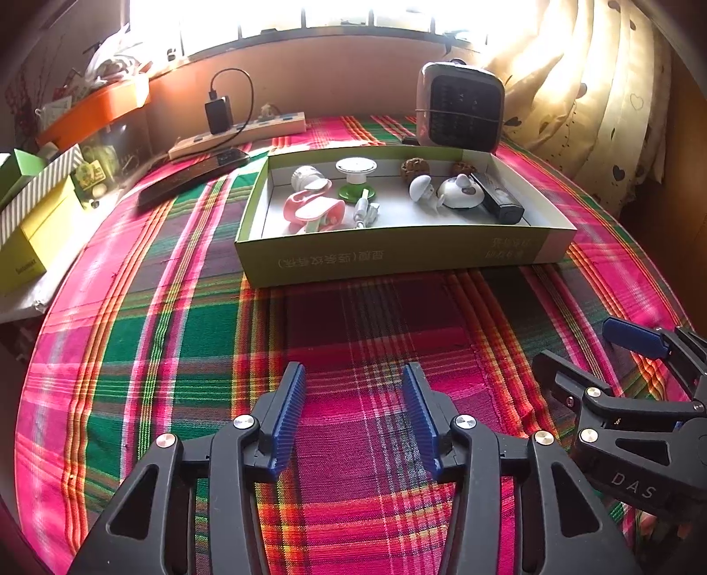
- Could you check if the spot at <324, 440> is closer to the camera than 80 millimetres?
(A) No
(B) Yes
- (A)
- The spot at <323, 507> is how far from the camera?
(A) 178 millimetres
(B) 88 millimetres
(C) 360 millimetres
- (B)
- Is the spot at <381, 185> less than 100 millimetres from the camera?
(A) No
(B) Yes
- (A)
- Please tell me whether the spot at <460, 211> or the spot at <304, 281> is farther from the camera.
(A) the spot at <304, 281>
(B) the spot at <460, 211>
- (B)
